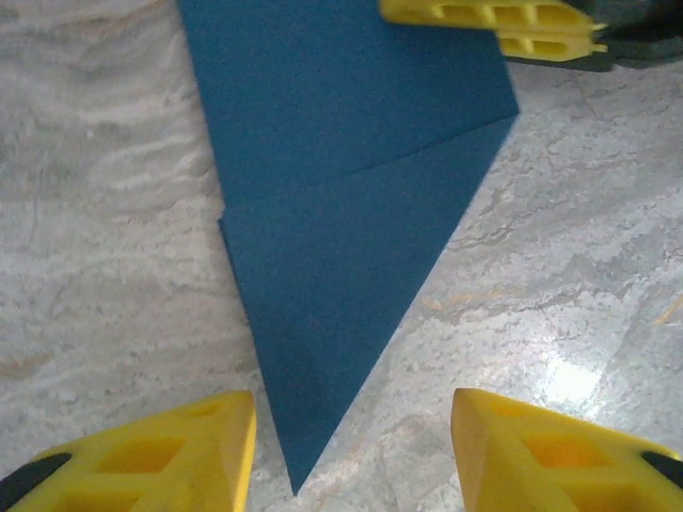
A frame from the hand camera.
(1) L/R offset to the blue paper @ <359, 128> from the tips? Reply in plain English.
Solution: Just about 0.2 cm right.
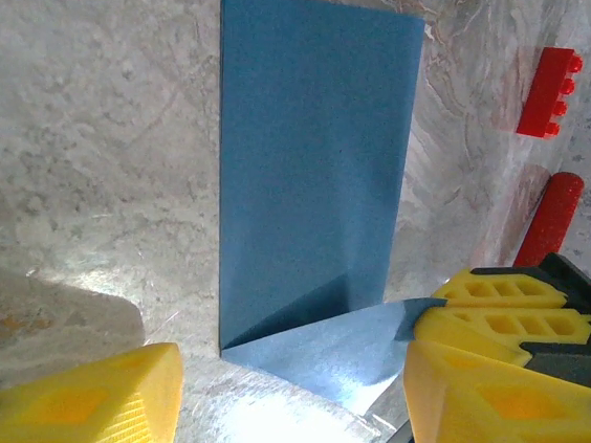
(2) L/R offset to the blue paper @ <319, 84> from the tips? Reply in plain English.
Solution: Just about 0.7 cm right.
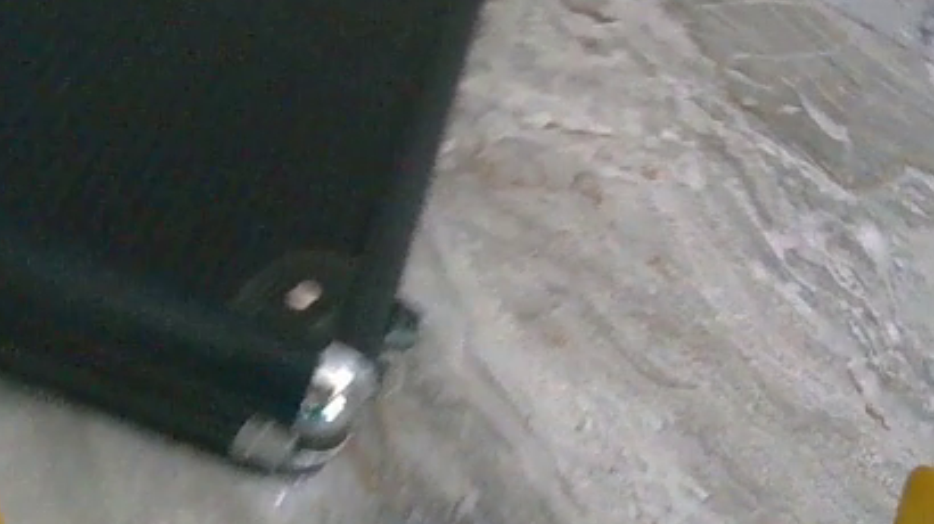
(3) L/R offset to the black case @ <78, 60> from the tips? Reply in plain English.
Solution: Just about 9.6 cm left.
